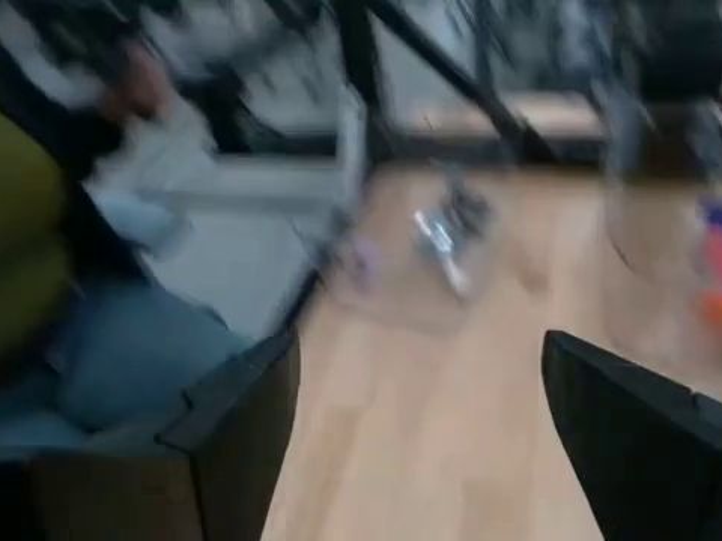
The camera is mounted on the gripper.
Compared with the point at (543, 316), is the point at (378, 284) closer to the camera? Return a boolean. False
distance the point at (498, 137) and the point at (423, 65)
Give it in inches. 5.4 in
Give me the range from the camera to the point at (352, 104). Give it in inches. 24.7 in
